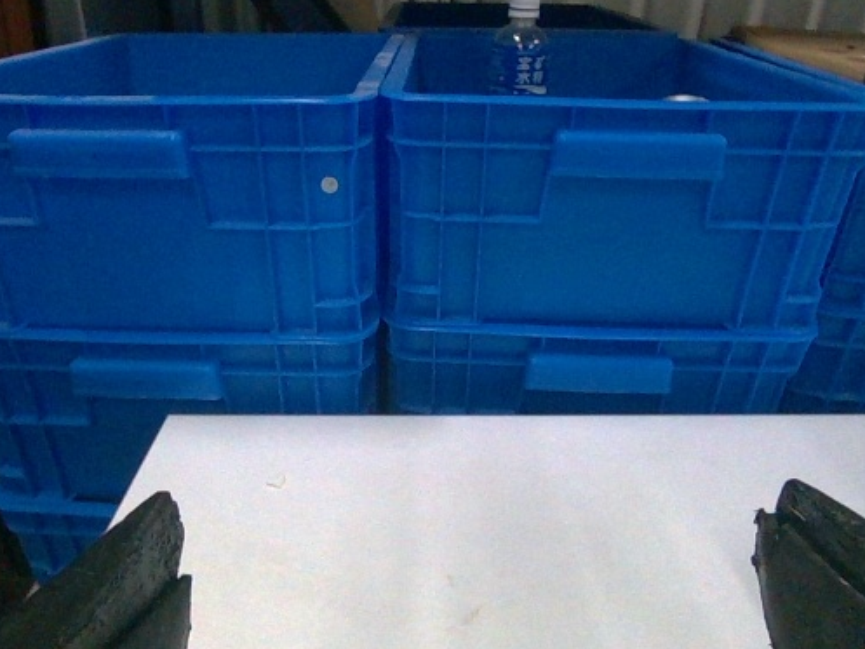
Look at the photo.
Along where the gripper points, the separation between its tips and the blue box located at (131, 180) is 34.7cm.
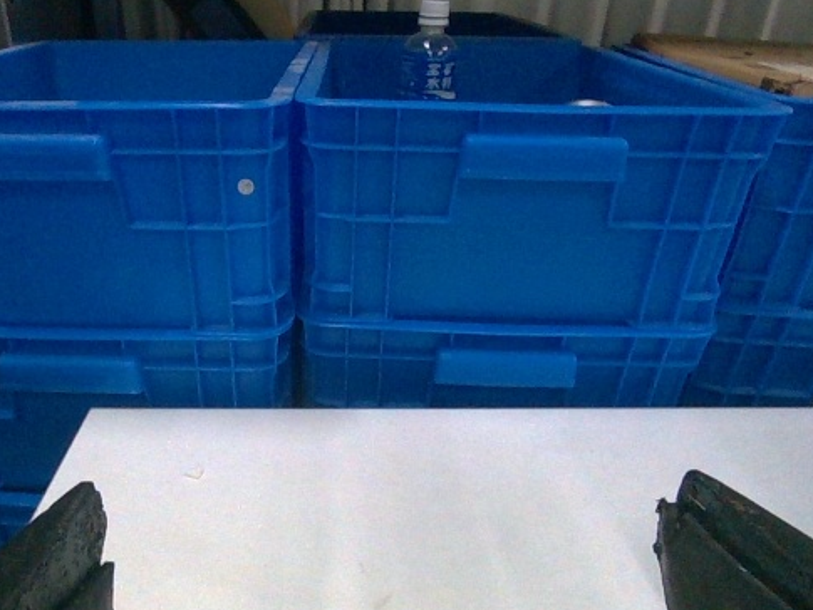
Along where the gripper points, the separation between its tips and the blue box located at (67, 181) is 34.6cm.
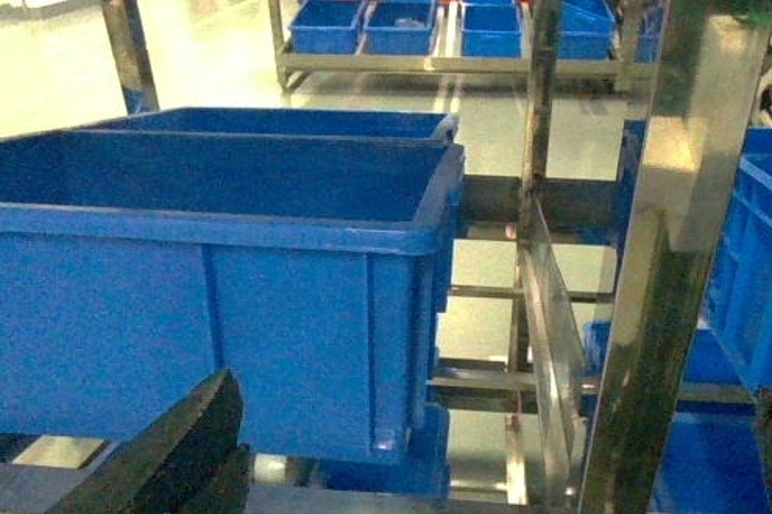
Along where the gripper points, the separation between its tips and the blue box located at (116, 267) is 26.1cm.
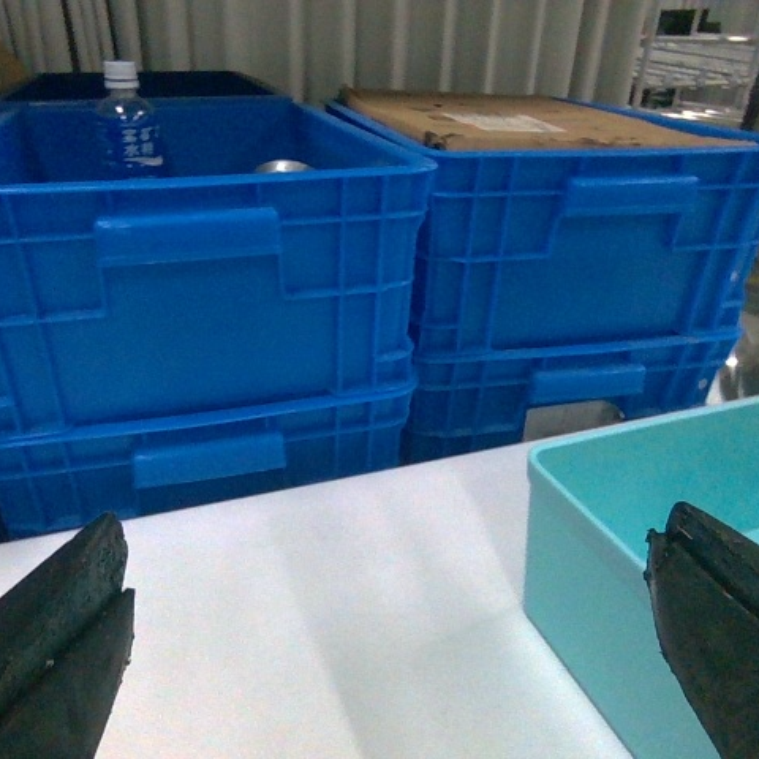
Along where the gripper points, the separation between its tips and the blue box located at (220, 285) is 30.2cm.
